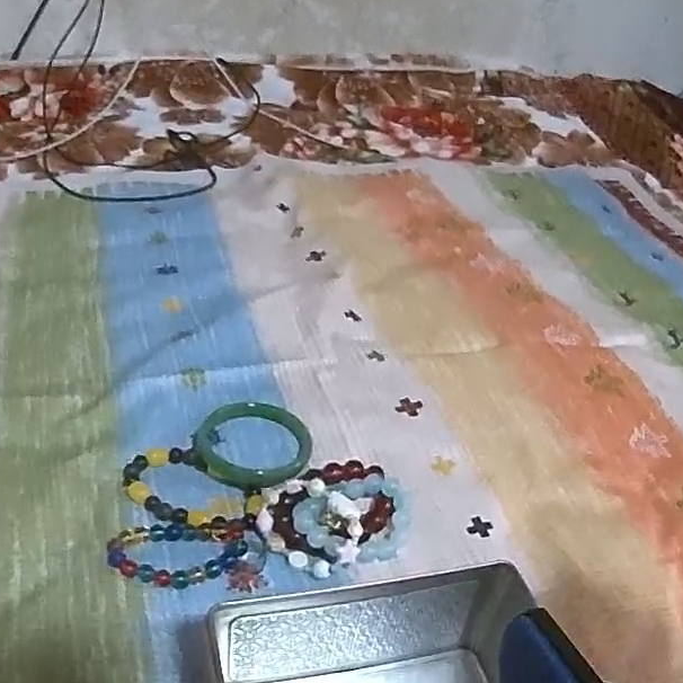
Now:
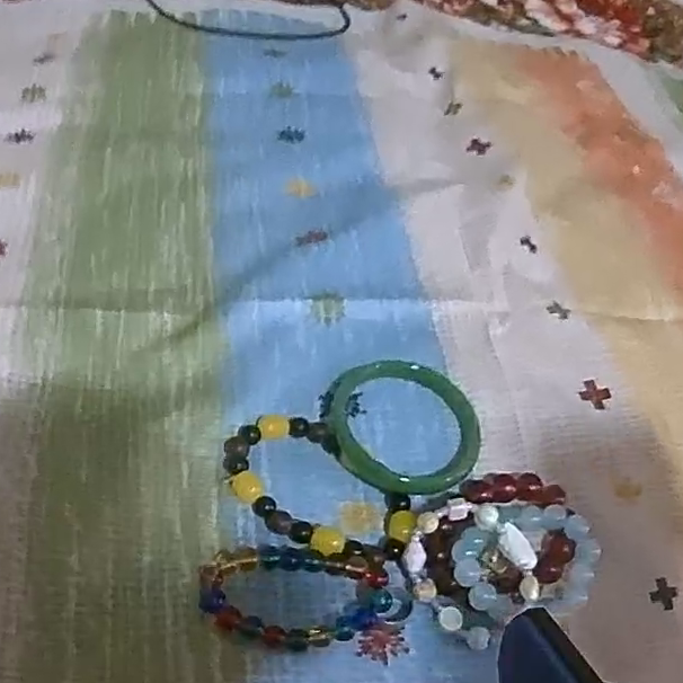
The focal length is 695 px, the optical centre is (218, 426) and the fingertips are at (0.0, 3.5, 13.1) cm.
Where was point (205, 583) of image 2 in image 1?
[111, 549]
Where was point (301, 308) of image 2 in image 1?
[174, 380]
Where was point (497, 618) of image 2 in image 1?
[332, 553]
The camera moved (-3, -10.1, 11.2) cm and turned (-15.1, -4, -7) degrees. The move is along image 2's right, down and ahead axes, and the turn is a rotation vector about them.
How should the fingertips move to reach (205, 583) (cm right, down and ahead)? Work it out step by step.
In image 1: (111, 549)
Lens distortion: small
Corrected for the turn = (111, 549) rotated by (15.1, 4, 7) degrees = (158, 354)
Shift in y = 354 − 583 = -229 px
Pixels from centre = 354 − 426 = -72 px
Depth = (focal length × move down − pixels from centre × move ahead) ÷ shift = (695 × (-10.1) − (-72) × 11.2) ÷ (-229) = (-7019.5 − (-806.4)) ÷ (-229) = -6213.1 ÷ (-229) = 27.1 cm
Right of the camera = (x − centre x) × depth ÷ focal length = (205 − 218) × 27.1 ÷ 695 = -0.5 cm
Down from the camera = (y − centre y) × depth ÷ focal length = (583 − 426) × 27.1 ÷ 695 = 6.1 cm
Offset = (right, down, depth) − fingertips = (-0.5, 6.1, 27.1) − (0.0, 3.5, 13.1) = (-0.5, 2.6, 14.0) cm
Between the fingers? no
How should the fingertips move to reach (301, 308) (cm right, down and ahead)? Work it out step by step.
In image 1: (174, 380)
Lens distortion: small
Corrected for the turn = (174, 380) rotated by (15.1, 4, 7) degrees = (240, 187)
Shift in y = 187 − 308 = -121 px
Pixels from centre = 187 − 426 = -239 px
Depth = (focal length × move down − pixels from centre × move ahead) ÷ shift = (695 × (-10.1) − (-239) × 11.2) ÷ (-121) = (-7019.5 − (-2676.8)) ÷ (-121) = -4342.7 ÷ (-121) = 35.9 cm
Right of the camera ≈ 4.4 cm
Down from the camera ≈ -6.2 cm
Offset = (right, down, depth) − fingertips = (4.4, -6.2, 35.9) − (0.0, 3.5, 13.1) = (4.4, -9.7, 22.8) cm
Between the fingers? no
